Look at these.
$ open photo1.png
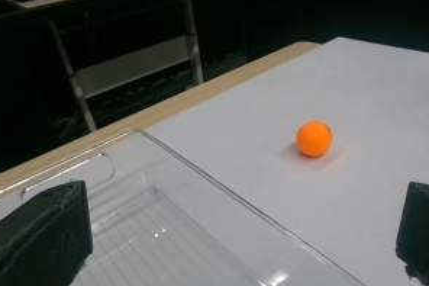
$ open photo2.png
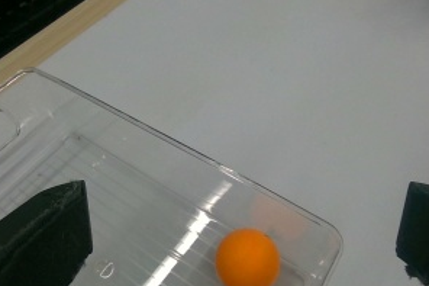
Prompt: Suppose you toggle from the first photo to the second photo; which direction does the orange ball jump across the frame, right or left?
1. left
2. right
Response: 1

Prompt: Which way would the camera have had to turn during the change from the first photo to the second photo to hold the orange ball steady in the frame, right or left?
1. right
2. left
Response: 2

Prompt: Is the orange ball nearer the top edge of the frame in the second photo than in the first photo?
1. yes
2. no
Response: 2

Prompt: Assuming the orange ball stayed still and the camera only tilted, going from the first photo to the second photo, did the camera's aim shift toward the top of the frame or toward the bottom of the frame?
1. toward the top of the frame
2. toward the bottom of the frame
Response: 1

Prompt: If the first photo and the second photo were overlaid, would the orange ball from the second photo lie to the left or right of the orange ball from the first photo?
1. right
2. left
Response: 2

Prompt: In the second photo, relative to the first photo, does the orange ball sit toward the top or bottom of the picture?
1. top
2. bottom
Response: 2

